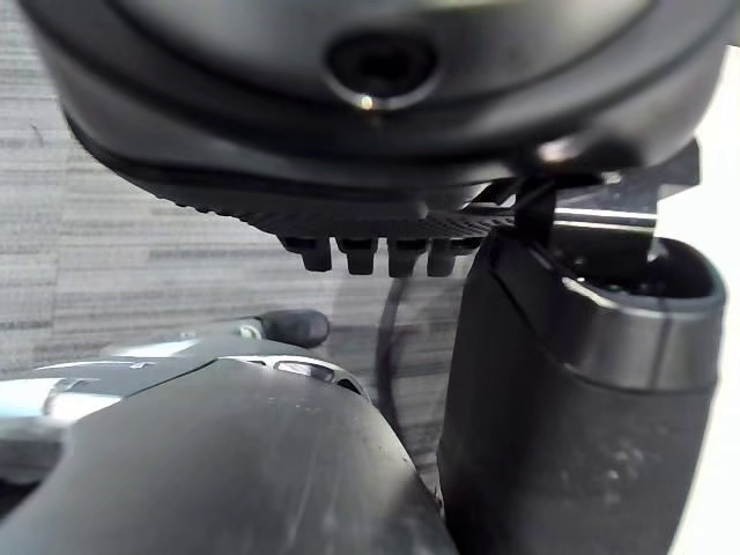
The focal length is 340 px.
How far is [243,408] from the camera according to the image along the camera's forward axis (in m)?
0.08

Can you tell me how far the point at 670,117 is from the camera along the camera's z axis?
0.152 feet

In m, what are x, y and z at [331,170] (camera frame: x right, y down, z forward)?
(-0.008, -0.019, 0.053)

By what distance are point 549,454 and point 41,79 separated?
819 mm

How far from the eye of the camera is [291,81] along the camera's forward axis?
43 millimetres

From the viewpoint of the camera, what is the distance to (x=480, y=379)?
6.3cm

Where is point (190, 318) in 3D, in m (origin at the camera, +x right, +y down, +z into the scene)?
(-0.306, 0.035, 0.543)

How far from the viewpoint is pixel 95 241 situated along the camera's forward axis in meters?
0.52

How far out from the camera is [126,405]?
8.4cm

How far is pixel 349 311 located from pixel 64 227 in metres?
0.45

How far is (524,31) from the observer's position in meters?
0.04

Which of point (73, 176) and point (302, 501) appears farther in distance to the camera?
point (73, 176)

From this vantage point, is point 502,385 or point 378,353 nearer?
point 502,385

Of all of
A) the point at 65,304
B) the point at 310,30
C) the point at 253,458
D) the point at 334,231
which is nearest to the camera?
the point at 310,30

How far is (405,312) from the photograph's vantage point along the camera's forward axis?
623 mm

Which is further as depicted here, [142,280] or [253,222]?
[142,280]

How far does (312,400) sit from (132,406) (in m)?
0.04

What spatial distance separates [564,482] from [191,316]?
0.59 m

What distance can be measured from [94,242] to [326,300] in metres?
0.36

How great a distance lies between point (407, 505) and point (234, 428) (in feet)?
0.12

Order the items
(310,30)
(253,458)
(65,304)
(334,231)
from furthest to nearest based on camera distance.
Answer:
(65,304) → (334,231) → (253,458) → (310,30)

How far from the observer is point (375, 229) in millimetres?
83

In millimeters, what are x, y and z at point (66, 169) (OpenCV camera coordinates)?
(-486, -194, 523)
